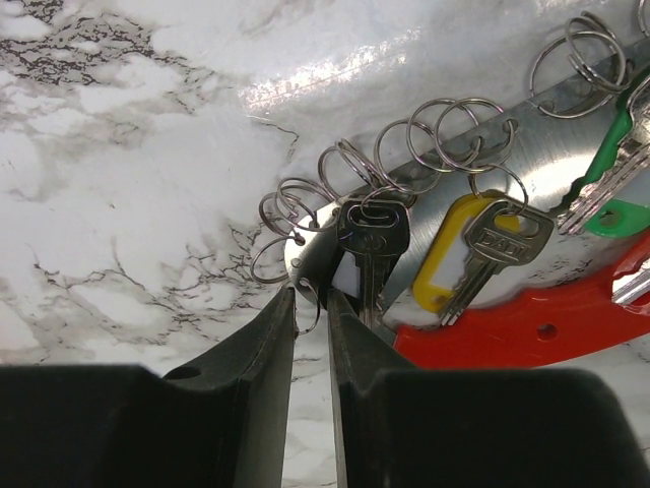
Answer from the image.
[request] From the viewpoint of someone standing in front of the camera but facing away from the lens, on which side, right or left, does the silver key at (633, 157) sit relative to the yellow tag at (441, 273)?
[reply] Right.
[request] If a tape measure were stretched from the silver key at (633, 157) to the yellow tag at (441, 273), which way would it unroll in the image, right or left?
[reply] Left.
